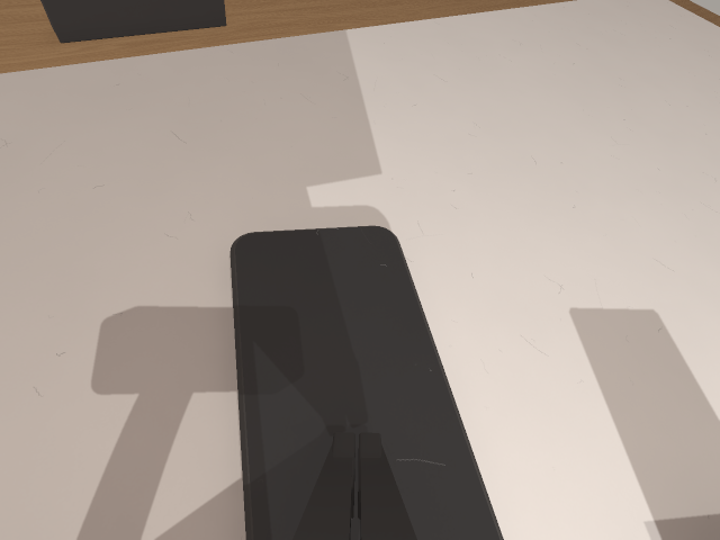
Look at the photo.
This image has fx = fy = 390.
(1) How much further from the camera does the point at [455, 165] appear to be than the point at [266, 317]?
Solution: Estimated 3.3 inches.
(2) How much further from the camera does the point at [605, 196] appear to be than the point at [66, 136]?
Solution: Estimated 2.0 inches.
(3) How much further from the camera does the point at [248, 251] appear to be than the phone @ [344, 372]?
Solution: Estimated 0.8 inches.
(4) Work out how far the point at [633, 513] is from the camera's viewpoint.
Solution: It's about 5.1 inches away.
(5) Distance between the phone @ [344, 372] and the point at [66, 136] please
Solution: roughly 6.7 inches
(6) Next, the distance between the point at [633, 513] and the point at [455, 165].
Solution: That's roughly 6.7 inches.
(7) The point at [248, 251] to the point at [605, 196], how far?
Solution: 8.2 inches or so.
